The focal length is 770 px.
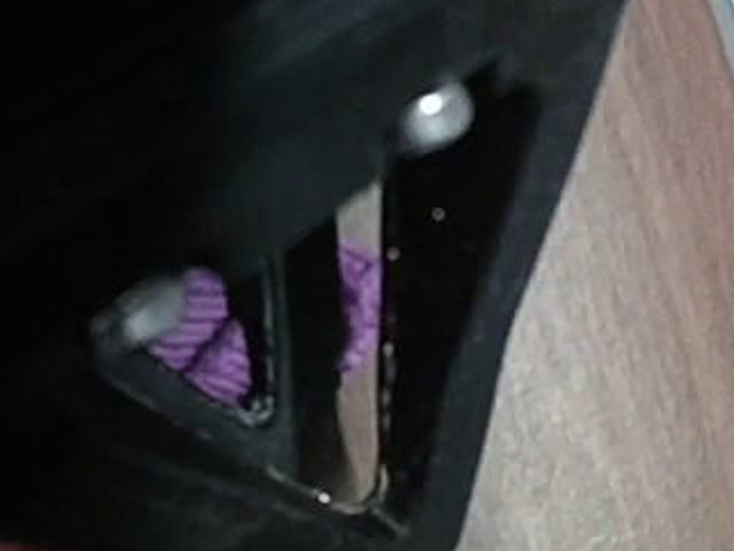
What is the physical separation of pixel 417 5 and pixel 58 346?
2.5 centimetres

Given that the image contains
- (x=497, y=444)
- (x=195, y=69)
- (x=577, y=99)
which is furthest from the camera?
(x=497, y=444)

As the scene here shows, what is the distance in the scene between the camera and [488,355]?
0.230 ft

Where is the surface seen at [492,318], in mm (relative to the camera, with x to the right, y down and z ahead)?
(11, 4, 67)

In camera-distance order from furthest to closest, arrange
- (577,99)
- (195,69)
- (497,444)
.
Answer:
(497,444) > (577,99) > (195,69)

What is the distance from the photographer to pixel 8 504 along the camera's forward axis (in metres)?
0.037

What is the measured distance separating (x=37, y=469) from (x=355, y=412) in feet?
0.244

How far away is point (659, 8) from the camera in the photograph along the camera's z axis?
0.123 meters

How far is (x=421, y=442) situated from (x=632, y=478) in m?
0.061

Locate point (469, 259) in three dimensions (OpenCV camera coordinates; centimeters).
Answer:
(0.8, -0.1, 6.1)

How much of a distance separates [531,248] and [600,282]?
0.061 meters

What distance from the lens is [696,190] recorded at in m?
0.123

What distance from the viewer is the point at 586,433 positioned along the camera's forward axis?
0.389ft

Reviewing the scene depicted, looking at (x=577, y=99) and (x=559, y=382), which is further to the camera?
(x=559, y=382)

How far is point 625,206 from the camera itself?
12.1 cm

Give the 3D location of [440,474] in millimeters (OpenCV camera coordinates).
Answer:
(8, 21, 79)

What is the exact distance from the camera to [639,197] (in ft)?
0.397

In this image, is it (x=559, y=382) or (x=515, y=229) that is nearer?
(x=515, y=229)

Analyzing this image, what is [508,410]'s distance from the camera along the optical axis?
11.7cm

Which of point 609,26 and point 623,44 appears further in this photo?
point 623,44

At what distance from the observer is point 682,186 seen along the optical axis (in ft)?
0.402
